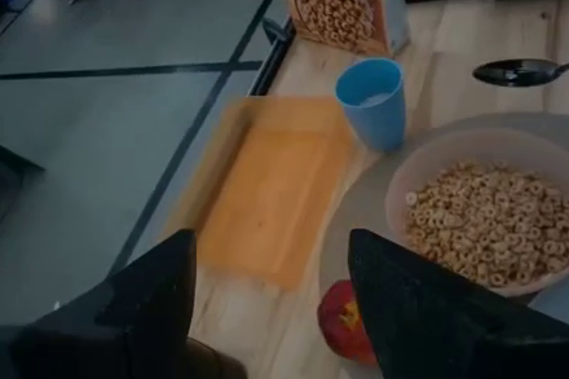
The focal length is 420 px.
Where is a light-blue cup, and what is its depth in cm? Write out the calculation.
Location: (369, 84)
Opposite edges: (367, 60), (374, 149)
Apparent size = √((374 − 367)² + (149 − 60)²) = 89 px
True size ≈ 11.2 cm
Depth = focal length × true size ÷ apparent size = 420 × 11.2 ÷ 89 = 52.9 cm
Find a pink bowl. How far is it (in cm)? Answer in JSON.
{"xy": [486, 146], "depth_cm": 43.3}
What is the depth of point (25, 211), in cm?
239.3
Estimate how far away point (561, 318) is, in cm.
35.4
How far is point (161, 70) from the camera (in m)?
2.630
